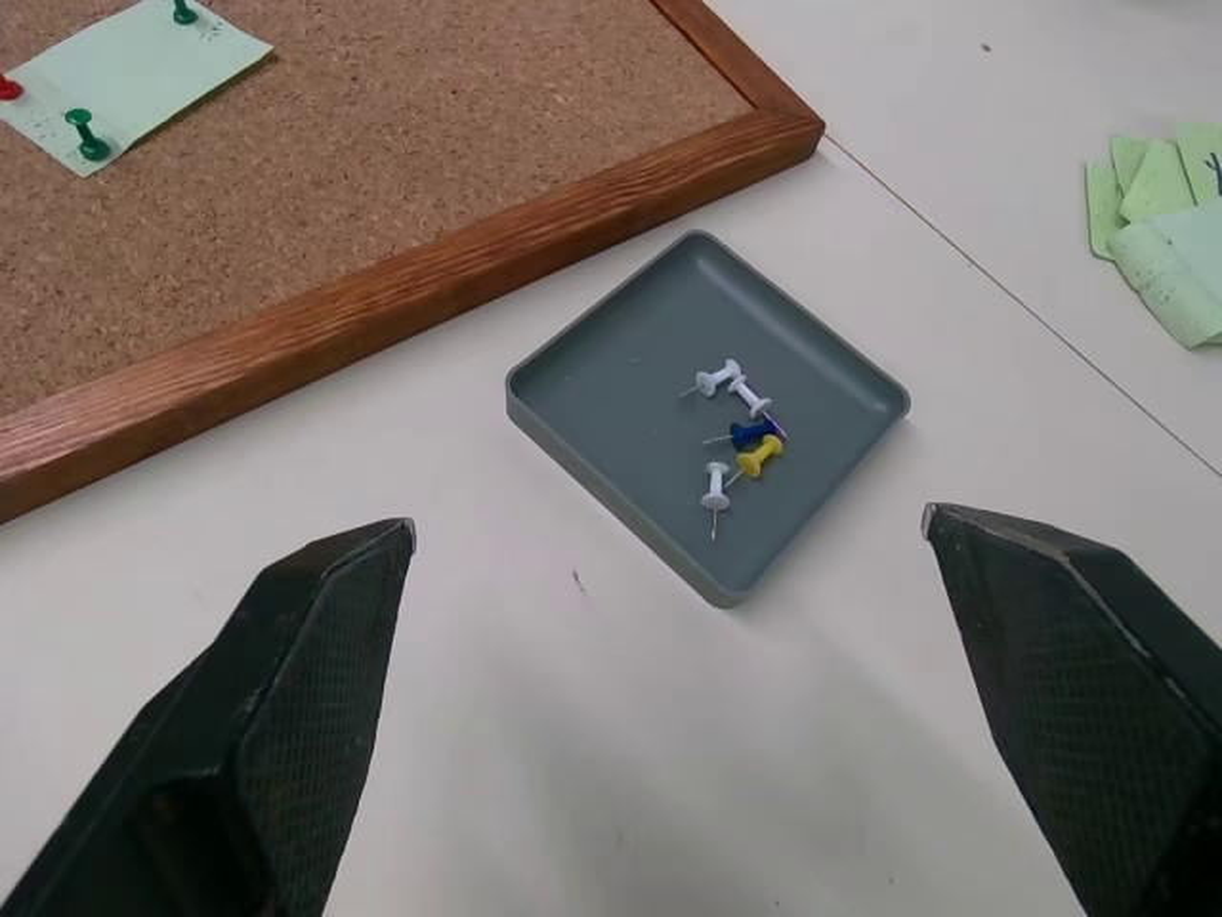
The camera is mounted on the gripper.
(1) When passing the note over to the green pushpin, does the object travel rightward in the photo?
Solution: no
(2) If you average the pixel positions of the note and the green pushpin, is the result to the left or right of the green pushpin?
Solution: right
